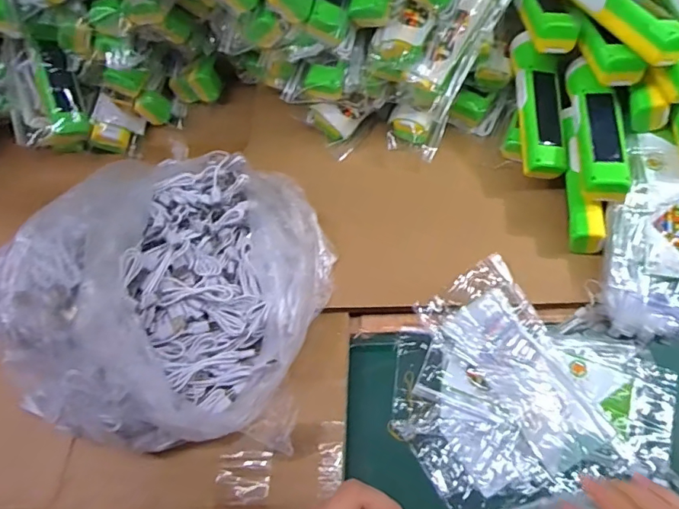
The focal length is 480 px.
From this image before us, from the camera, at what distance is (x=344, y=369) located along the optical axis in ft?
1.570

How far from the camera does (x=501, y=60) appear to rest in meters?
0.555

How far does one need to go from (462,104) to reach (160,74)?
1.346 ft

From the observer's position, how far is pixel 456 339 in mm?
472

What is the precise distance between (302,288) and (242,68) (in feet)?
1.176

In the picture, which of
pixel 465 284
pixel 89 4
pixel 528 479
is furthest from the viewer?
pixel 89 4

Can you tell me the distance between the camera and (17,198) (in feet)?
2.521

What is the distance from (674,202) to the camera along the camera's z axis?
455mm

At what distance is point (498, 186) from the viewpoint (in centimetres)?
55.8

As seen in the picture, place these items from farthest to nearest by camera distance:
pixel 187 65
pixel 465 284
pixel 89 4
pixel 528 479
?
pixel 187 65, pixel 89 4, pixel 465 284, pixel 528 479

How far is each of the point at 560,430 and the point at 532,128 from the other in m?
0.311

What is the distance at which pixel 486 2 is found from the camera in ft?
1.667

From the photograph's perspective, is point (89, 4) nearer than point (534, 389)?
No

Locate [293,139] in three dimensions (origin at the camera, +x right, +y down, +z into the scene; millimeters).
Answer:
(-59, -149, 635)

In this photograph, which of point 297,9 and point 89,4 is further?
point 89,4

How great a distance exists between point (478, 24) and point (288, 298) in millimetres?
353

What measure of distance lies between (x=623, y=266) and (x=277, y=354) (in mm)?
347

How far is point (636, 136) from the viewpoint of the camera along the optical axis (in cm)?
49.1

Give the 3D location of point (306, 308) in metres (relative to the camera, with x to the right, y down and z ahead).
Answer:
(-0.032, 0.054, 0.492)

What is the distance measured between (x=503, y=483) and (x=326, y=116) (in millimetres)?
445

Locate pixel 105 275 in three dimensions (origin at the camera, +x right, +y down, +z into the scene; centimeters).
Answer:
(-20.5, 1.9, 44.3)

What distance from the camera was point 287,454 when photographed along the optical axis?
1.442 feet

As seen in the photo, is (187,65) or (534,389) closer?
(534,389)
